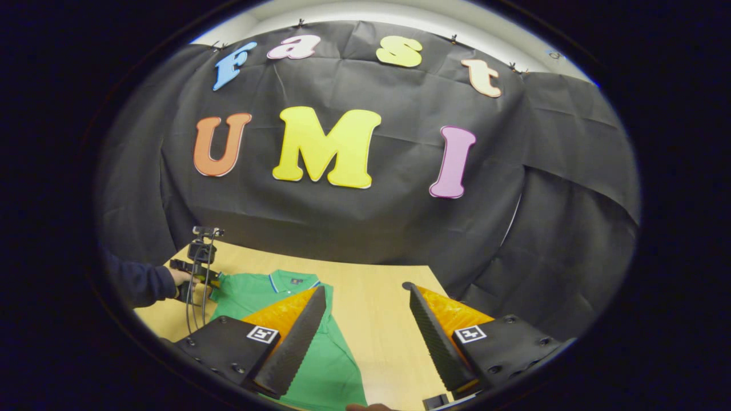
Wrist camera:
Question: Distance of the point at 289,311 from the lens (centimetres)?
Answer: Around 9 cm

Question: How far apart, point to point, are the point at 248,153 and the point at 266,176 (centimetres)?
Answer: Around 14 cm

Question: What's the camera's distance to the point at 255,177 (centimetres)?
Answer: Around 59 cm

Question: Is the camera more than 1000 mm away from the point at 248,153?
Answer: No

